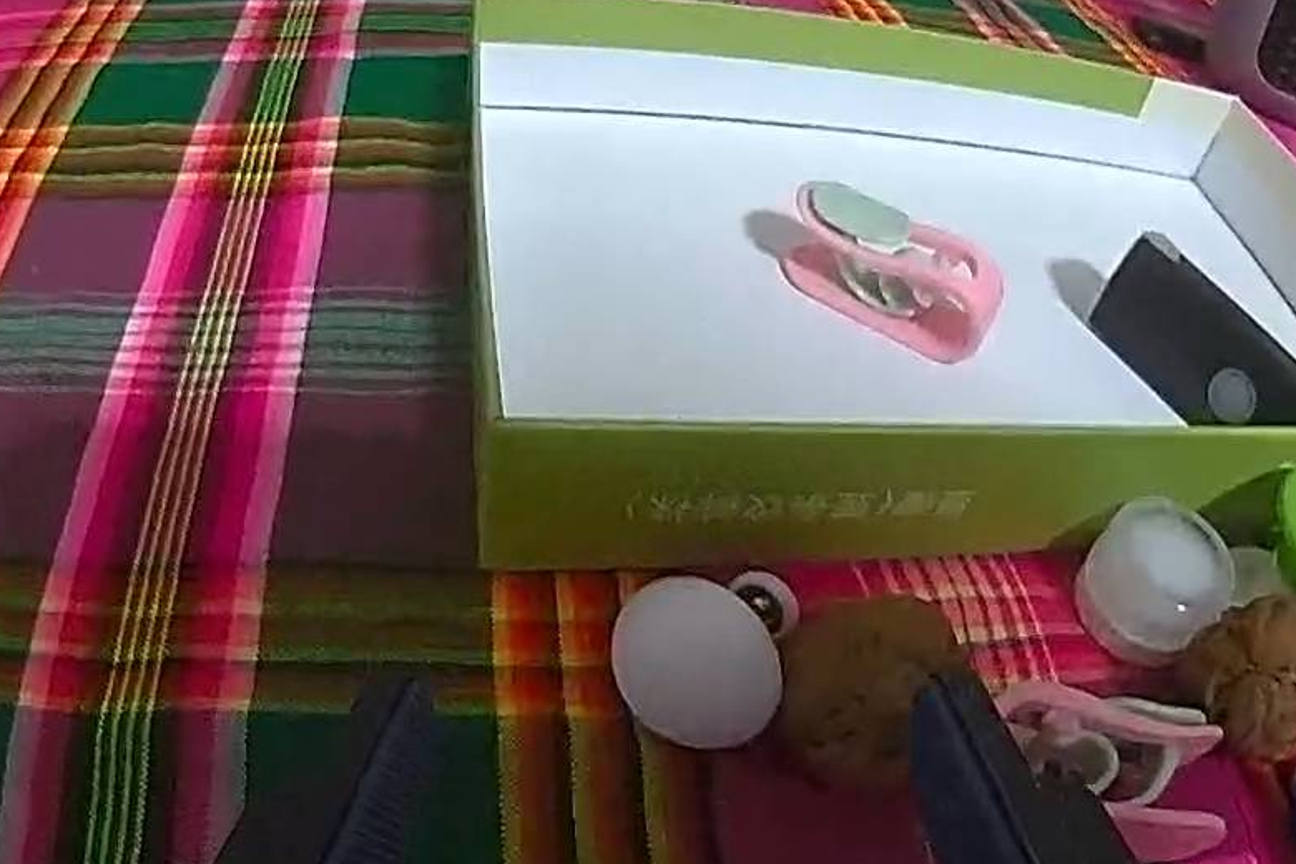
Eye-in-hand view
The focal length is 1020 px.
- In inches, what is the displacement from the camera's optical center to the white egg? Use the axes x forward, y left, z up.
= (5.4, -0.2, -1.3)
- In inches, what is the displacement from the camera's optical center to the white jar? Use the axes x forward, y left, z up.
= (6.5, -3.4, -1.1)
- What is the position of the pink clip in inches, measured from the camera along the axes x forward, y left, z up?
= (8.3, -1.9, 1.4)
